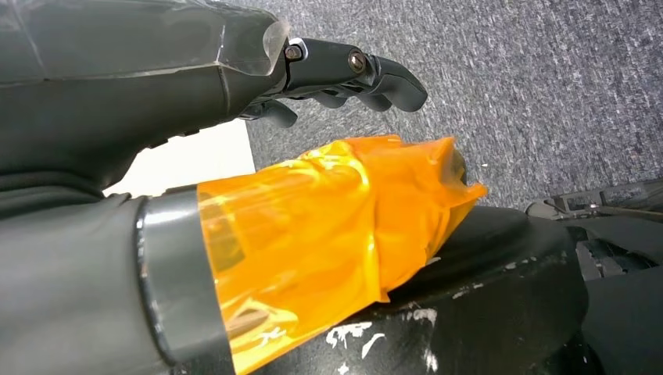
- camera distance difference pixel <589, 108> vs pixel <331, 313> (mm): 372
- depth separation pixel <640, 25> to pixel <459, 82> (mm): 157
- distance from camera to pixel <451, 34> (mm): 545
